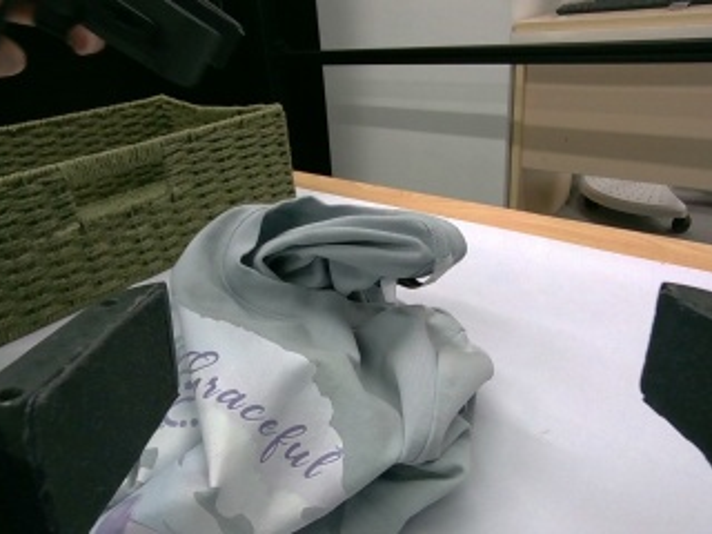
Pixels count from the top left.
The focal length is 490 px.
Question: From this vantage point, how far off is the garment at [317, 334]?
Answer: 22.0 cm

Question: Work out how far the point at [285, 390] is from the camera's viewpoint.
Answer: 18.3 cm

Question: Quick check: how far is the garment at [317, 334] from the point at [439, 163]?
Answer: 148.5 cm

Question: From the camera's point of view, is the point at [270, 232] more than 40 cm away? Write 1 for yes and 0 for no.
Answer: 0

Question: is the point at [615, 443] further away than 40 cm from cam
Write 1 for yes and 0 for no.
Answer: 0

Question: Range to the point at [41, 386]?
Answer: 5.9 cm

Question: Is the separation between the point at [466, 50] and the camera under 300 cm? Write 1 for yes and 0 for no.
Answer: 1

